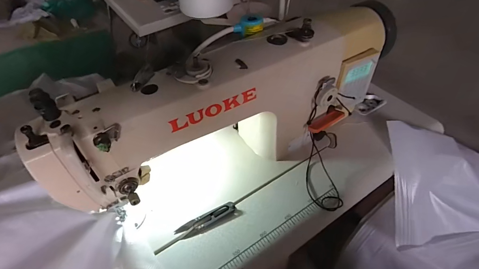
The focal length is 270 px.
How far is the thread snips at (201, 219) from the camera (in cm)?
44.4
